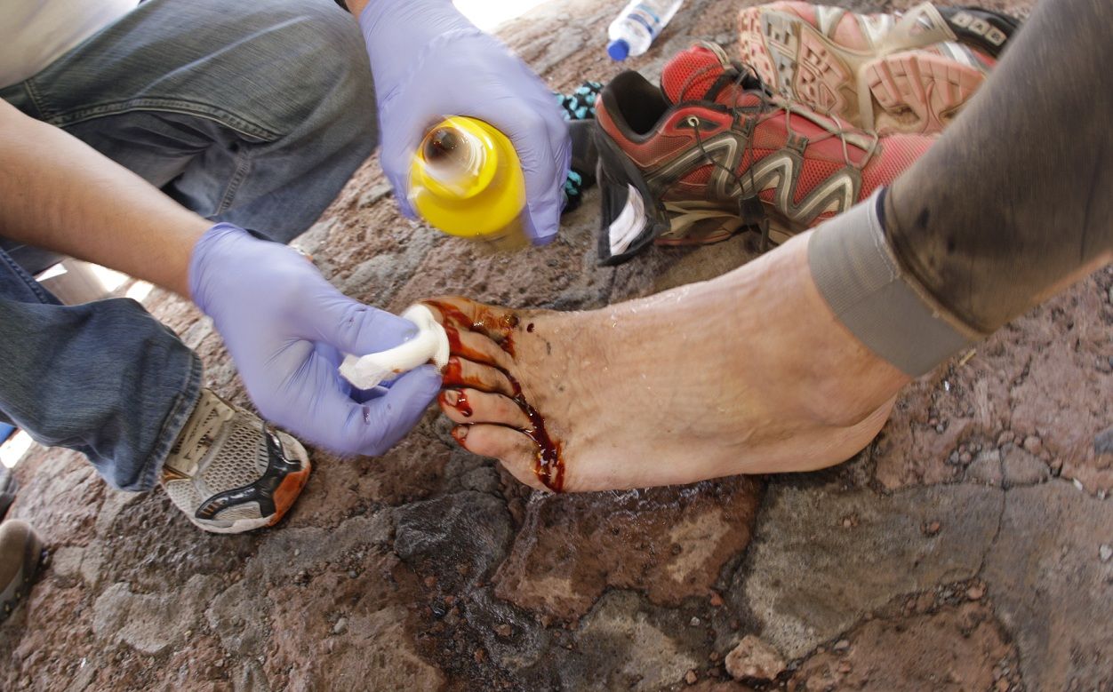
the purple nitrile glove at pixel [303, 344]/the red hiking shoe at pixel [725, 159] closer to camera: the purple nitrile glove
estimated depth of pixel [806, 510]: 477 mm
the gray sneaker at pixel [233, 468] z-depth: 556 mm
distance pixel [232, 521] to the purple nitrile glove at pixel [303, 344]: 155 mm
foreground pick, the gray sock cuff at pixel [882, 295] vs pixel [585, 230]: the gray sock cuff at pixel [882, 295]
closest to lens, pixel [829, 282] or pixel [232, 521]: pixel [829, 282]
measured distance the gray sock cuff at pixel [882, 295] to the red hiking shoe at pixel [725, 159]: 228 mm
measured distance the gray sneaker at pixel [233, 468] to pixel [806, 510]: 377 mm
